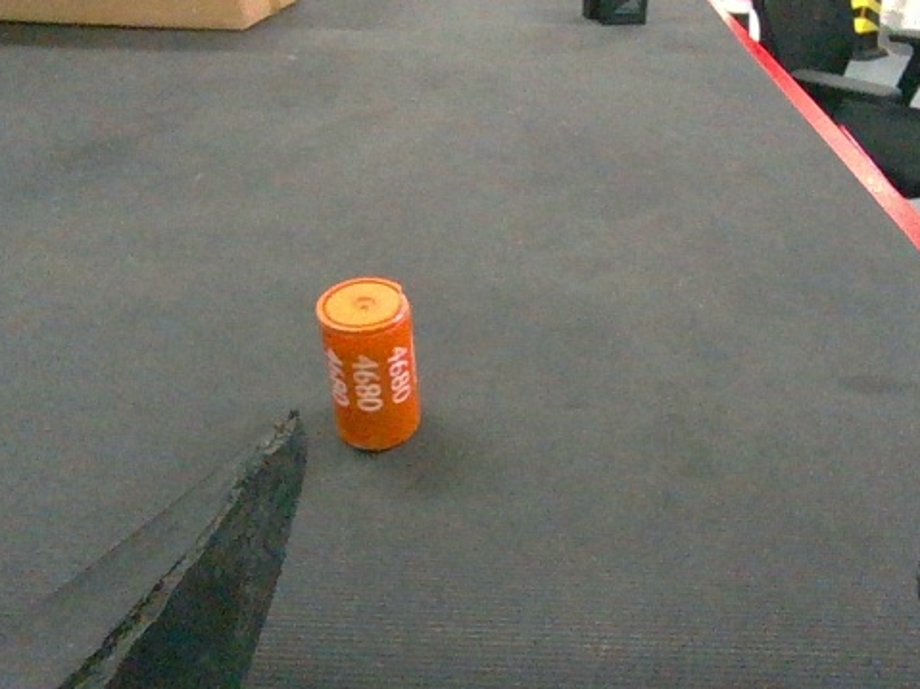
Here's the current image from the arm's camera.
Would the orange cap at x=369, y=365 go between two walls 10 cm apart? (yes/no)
yes
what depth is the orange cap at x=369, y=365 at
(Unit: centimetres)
37.2 cm
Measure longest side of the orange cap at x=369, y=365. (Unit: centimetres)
8.9 cm
